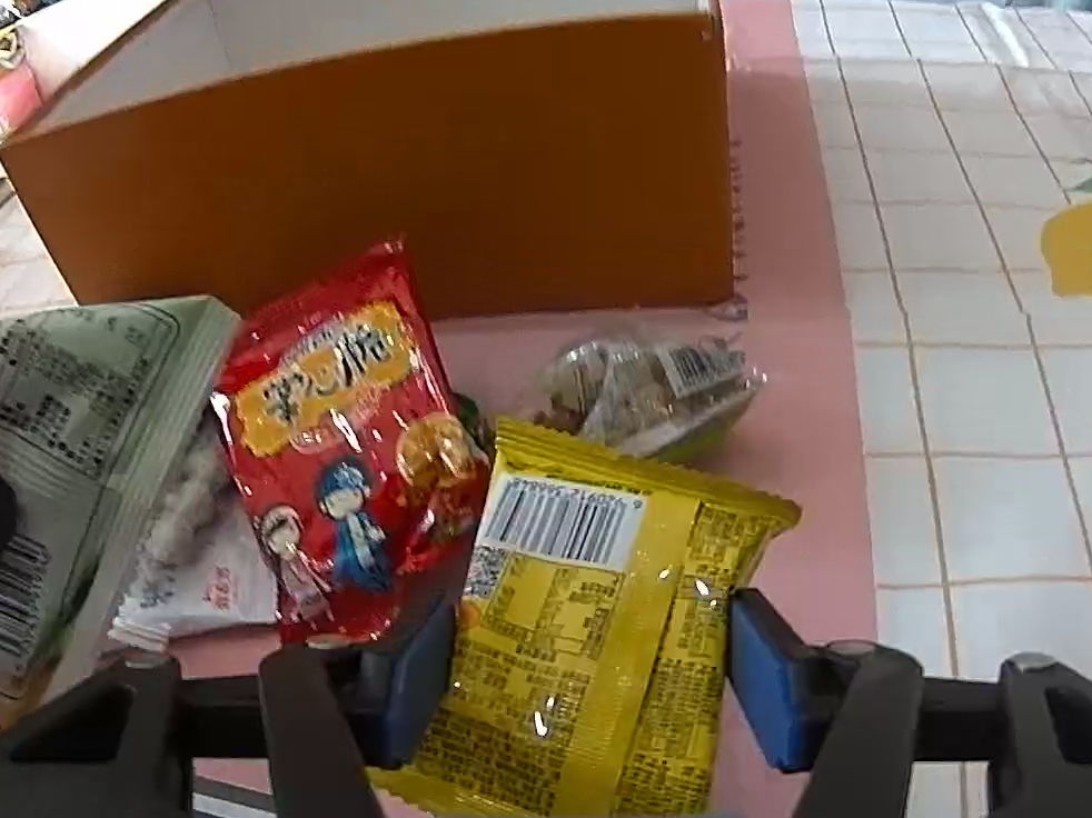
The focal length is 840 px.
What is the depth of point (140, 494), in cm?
14.4
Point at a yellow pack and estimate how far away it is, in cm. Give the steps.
Pixel: (583, 702)
Opposite edges: (460, 607), (720, 691)
Span in the image = √((720 − 460)² + (691 − 607)²) = 273 px
Physical span ≈ 4.6 cm
Distance = focal length × physical span / span in the image = 840 × 4.6 / 273 = 14.2 cm
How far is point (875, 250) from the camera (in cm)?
32.2
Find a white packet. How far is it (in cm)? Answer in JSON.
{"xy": [82, 407], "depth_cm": 13.6}
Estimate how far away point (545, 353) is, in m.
0.301
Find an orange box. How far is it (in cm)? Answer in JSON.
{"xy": [503, 90], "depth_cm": 24.9}
